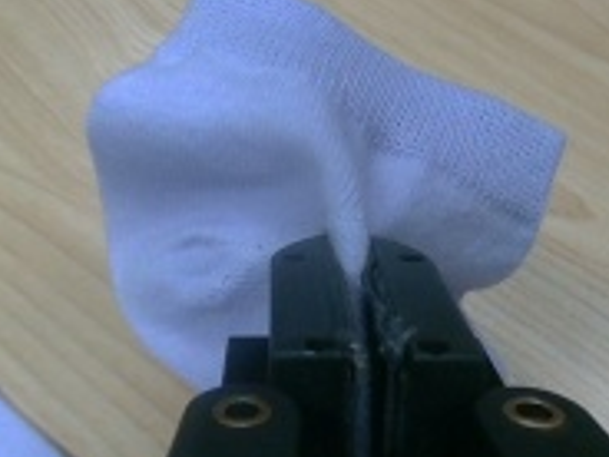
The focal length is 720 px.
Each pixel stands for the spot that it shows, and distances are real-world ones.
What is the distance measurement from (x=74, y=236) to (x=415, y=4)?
0.444 ft

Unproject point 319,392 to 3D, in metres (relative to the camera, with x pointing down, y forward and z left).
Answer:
(0.018, 0.078, -0.002)

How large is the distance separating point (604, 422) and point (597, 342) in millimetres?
21

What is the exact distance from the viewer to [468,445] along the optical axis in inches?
2.88

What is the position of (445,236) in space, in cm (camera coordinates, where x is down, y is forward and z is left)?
(0.2, 12.1, -2.3)

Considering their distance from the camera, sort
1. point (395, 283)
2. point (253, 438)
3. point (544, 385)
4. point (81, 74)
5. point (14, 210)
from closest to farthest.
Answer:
point (253, 438) → point (395, 283) → point (544, 385) → point (14, 210) → point (81, 74)

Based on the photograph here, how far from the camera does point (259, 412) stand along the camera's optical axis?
0.237 feet

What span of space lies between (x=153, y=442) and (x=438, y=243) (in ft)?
0.322

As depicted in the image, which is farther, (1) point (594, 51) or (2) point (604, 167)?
(1) point (594, 51)

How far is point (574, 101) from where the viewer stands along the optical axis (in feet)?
0.754

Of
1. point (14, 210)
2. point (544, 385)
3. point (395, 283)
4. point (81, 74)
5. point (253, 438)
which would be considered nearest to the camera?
point (253, 438)

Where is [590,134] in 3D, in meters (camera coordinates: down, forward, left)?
(-0.028, 0.224, -0.087)

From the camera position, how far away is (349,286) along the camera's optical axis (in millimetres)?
99

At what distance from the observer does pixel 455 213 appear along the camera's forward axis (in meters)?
0.118

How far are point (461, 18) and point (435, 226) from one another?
145 mm

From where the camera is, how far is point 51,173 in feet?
0.703

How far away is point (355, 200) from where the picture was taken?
0.349ft

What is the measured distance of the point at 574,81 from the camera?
23.3 centimetres

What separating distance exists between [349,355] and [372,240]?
0.112 ft

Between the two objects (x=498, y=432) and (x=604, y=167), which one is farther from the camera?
(x=604, y=167)

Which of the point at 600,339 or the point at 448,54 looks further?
the point at 448,54

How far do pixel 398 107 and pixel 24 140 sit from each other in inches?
5.77

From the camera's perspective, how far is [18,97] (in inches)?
8.93
